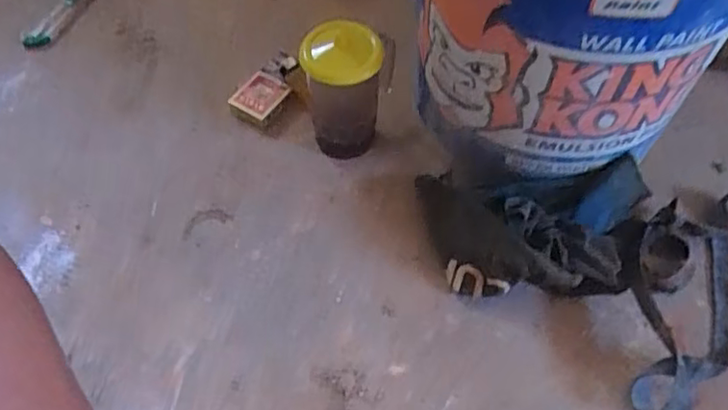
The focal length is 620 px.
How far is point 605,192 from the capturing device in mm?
581

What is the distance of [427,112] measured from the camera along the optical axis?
622 mm

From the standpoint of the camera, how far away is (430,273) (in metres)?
0.59

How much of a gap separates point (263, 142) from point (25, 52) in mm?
360

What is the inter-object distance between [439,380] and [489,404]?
44 mm

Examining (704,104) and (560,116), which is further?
(704,104)

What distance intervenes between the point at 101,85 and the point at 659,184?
636 millimetres

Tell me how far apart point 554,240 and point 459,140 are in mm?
129

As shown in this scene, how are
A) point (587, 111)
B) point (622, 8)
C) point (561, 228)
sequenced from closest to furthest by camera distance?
point (622, 8)
point (587, 111)
point (561, 228)

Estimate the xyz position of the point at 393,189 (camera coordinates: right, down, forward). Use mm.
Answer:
(31, -17, 644)

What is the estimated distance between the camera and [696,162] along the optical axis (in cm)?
66.5

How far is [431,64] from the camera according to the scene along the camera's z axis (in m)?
0.59

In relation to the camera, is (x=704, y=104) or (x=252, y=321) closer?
(x=252, y=321)

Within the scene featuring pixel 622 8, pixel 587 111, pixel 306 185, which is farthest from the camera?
pixel 306 185

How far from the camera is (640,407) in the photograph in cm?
51.9

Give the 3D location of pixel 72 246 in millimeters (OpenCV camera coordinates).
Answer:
(-286, 41, 600)

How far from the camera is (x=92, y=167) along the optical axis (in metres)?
0.67

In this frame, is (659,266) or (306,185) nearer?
(659,266)

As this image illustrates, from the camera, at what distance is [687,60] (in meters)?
0.48

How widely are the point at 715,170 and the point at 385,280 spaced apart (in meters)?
0.38

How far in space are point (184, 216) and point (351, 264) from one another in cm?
17.8

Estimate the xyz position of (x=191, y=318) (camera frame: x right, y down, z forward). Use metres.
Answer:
(-0.156, 0.102, 0.559)

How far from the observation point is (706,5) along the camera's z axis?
0.43 metres
